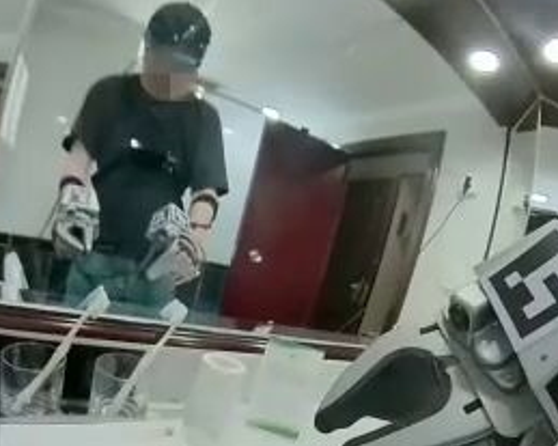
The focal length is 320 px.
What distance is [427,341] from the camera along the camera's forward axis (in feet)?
0.729

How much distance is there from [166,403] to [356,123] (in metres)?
2.281

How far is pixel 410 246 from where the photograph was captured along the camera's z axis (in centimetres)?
183.0

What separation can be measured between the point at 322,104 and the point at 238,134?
1.936 feet

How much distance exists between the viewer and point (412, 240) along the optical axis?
1831mm

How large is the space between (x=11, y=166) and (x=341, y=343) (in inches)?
65.35

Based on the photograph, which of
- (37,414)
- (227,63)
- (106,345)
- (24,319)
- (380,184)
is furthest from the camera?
(380,184)

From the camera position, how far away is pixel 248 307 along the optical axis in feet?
6.773

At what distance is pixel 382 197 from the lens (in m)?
2.191

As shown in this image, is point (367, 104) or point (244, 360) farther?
point (367, 104)

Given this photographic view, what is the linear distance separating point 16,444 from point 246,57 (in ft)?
6.706

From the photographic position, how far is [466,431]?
0.502 ft

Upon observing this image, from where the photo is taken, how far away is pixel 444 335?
0.215 metres

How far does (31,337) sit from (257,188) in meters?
1.823

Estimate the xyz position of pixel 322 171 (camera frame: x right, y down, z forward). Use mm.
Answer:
(295, -354, 2354)

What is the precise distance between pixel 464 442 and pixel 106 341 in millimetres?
384

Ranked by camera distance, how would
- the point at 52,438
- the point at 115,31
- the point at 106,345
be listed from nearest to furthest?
the point at 52,438, the point at 106,345, the point at 115,31

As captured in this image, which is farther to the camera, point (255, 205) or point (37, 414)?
point (255, 205)

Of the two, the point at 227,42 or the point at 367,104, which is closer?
the point at 227,42

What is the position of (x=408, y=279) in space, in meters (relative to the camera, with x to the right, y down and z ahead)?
(0.705, 0.275, 1.784)

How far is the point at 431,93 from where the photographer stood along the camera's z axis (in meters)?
1.856

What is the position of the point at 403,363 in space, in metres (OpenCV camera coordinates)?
(0.097, 0.097, 0.230)

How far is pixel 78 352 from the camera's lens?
328 millimetres
